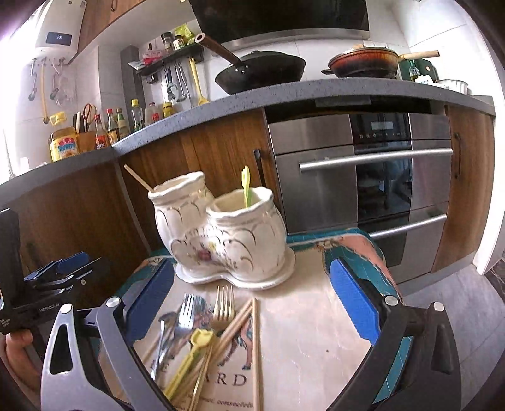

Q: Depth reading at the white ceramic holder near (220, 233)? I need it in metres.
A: 0.210 metres, roughly.
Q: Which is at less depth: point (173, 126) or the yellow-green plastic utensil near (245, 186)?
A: Going with the yellow-green plastic utensil near (245, 186).
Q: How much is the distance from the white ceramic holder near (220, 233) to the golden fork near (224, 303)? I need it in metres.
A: approx 0.099 metres
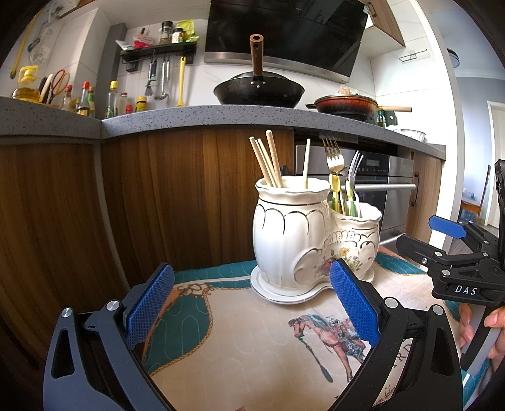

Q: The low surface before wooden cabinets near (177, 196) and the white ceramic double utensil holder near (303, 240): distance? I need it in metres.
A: It's about 0.319 metres.
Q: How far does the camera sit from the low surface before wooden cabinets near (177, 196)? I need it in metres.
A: Roughly 0.413 metres.
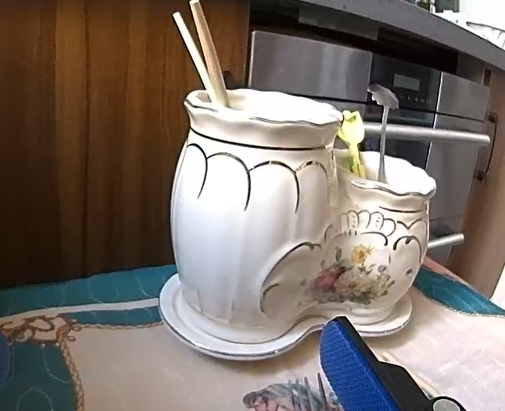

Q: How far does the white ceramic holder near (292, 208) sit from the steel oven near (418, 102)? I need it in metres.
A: Just about 0.547 metres.
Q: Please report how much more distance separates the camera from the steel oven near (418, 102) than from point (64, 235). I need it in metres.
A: Roughly 0.217 metres.
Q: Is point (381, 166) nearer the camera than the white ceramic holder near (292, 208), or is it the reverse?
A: The white ceramic holder near (292, 208) is in front.
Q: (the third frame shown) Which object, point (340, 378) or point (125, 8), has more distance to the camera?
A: That's point (125, 8).
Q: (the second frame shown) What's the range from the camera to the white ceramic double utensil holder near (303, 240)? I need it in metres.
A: The camera is 0.189 metres from the white ceramic double utensil holder near (303, 240).
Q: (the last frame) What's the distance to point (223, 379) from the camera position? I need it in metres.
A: Somewhere near 0.227 metres.
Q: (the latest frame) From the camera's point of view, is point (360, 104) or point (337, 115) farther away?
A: The more distant is point (360, 104).
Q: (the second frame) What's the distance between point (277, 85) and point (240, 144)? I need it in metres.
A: Close to 0.326 metres.
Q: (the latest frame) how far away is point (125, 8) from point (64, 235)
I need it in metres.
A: Around 0.259 metres.
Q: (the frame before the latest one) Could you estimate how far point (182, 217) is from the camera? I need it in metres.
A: Roughly 0.429 metres.
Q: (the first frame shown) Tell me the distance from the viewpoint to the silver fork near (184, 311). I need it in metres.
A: Close to 0.225 metres.
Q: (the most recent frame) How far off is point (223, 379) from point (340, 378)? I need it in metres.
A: I'd say 0.142 metres.
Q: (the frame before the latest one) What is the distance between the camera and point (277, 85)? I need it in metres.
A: I'd estimate 0.561 metres.
